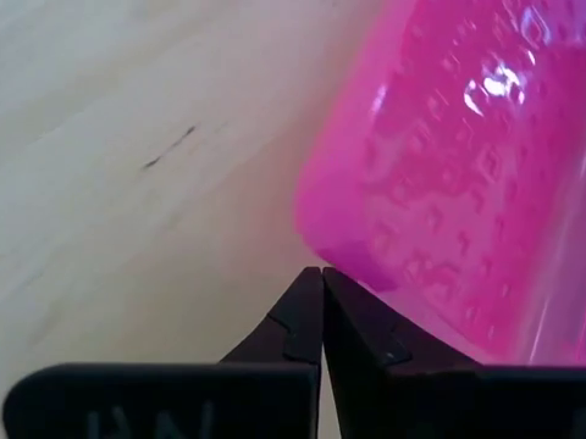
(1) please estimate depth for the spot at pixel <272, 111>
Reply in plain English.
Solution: In this image, the depth of the spot at pixel <272, 111> is roughly 5.7in.
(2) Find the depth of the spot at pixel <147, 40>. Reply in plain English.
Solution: The photo places the spot at pixel <147, 40> at a depth of 5.3in.
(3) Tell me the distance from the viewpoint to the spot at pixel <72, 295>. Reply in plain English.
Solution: The spot at pixel <72, 295> lies at roughly 4.6in from the camera.
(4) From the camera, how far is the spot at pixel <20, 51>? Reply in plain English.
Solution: Seen from the camera, the spot at pixel <20, 51> lies at a depth of 4.8in.
